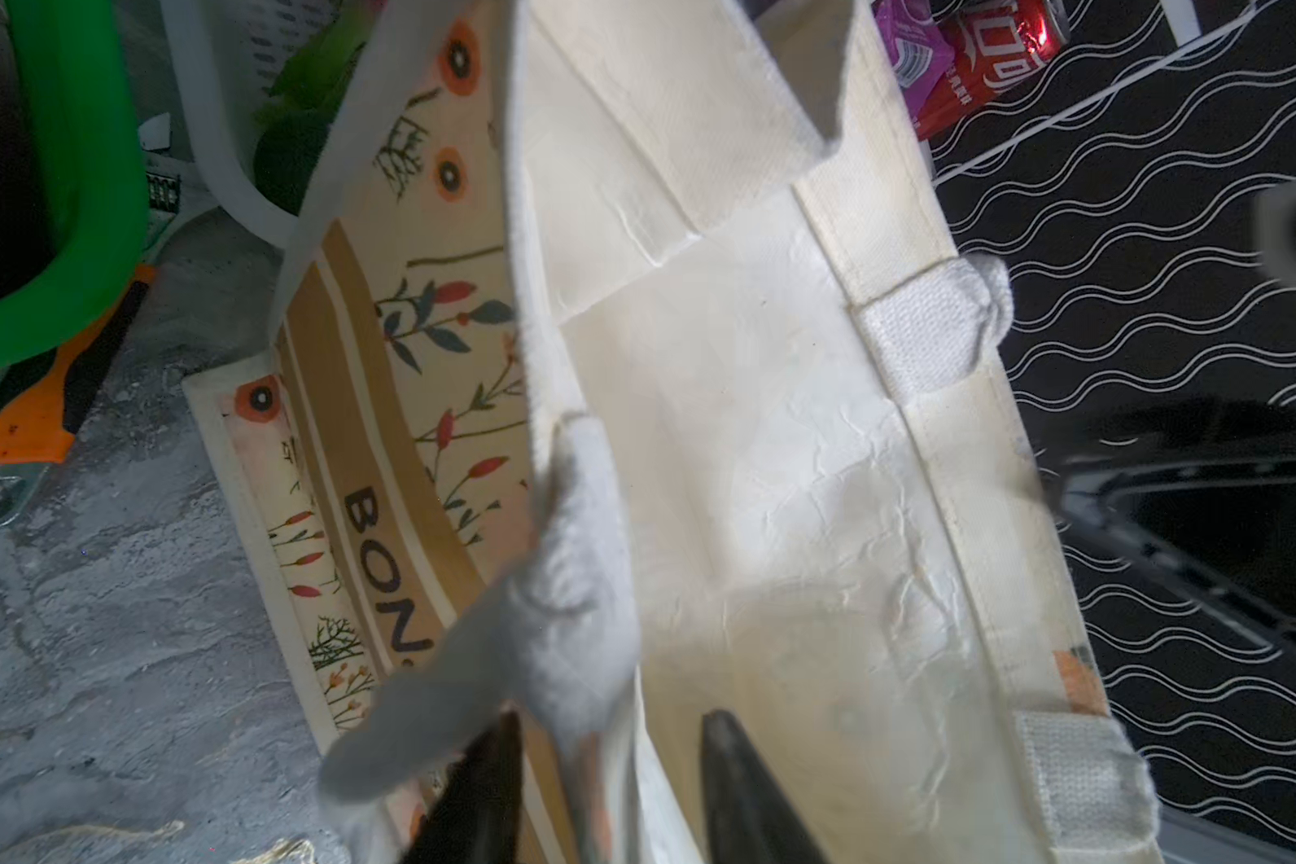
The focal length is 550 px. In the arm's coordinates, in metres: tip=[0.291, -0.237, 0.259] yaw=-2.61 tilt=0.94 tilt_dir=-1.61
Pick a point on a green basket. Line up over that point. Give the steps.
Green basket: at (63, 18)
Going straight down, the gripper lands at: (327, 656)
Error right in the picture ≈ -0.129 m
Error up in the picture ≈ 0.207 m
Picture right, in the arm's axes = (cos(yaw), sin(yaw)) = (cos(-2.61), sin(-2.61)) = (-0.862, -0.507)
Picture up, in the arm's axes = (-sin(yaw), cos(yaw)) = (0.507, -0.862)
Move = error right × picture right + error up × picture up = -0.129 × (-0.862, -0.507) + 0.207 × (0.507, -0.862) = (0.216, -0.113) m
Goal = tip + move = (0.291, -0.237) + (0.216, -0.113) = (0.507, -0.350) m
Length of the move = √(0.216² + (-0.113)²) = 0.244 m
Already lined up (within 0.02 m)? 0.244 ≥ 0.02, so no
